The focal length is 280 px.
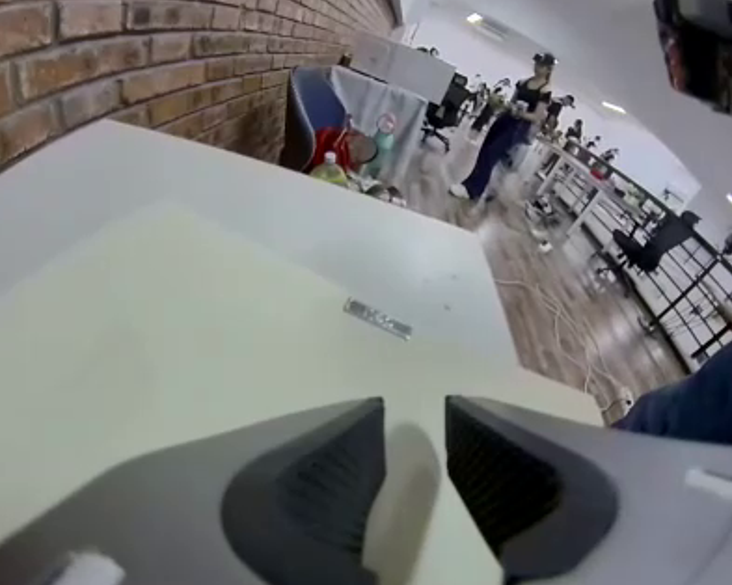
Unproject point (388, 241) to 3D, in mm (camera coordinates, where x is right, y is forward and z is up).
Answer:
(24, 305, 57)

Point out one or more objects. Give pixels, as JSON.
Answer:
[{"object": "folder", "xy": [142, 334]}]

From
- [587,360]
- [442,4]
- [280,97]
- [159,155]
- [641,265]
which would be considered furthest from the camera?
[442,4]

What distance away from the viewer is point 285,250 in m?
0.249

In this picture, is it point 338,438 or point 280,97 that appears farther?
point 280,97

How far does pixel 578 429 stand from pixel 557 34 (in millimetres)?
4951

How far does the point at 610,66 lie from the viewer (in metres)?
2.205

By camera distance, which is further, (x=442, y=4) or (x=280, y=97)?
(x=442, y=4)

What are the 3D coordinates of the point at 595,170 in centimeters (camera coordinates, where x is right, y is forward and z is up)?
(278.2, 252.6, 147.3)

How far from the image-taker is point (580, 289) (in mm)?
1967

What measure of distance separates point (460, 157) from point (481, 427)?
3937 millimetres

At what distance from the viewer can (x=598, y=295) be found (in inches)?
78.80

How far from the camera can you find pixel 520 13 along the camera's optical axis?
2391 mm

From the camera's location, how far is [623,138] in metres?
2.856

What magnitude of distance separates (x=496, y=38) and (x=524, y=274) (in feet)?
12.685

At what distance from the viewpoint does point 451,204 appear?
91.56 inches

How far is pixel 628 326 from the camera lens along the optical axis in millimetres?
1793

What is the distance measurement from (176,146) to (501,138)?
8.682 feet
